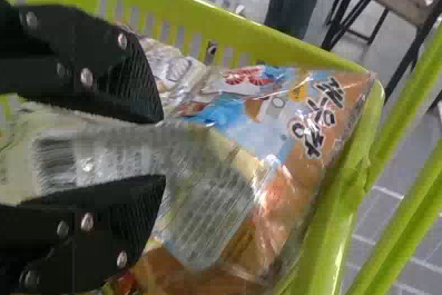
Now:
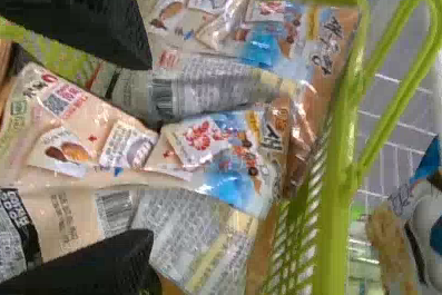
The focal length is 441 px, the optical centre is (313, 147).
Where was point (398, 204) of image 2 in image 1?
out of view
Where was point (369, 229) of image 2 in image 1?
out of view
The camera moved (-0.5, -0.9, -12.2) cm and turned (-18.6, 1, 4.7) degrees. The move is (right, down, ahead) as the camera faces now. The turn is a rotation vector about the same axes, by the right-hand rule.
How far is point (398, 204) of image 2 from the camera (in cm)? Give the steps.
Same point in image 1: out of view, so can't triangulate
Estimated depth: about 50.9 cm
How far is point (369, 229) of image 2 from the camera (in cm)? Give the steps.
Same point in image 1: out of view, so can't triangulate
Estimated depth: about 55.1 cm
